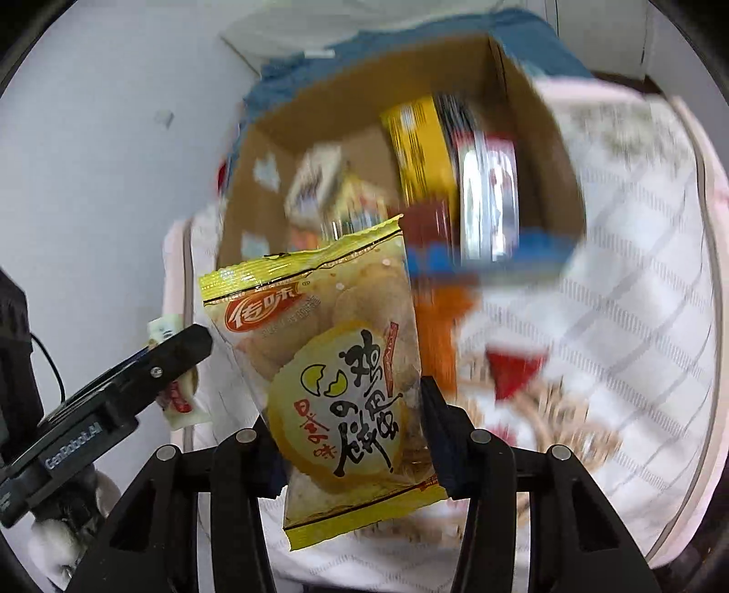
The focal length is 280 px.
What's the range from the camera to the yellow cracker packet at x=333, y=379?
Approximately 0.081 m
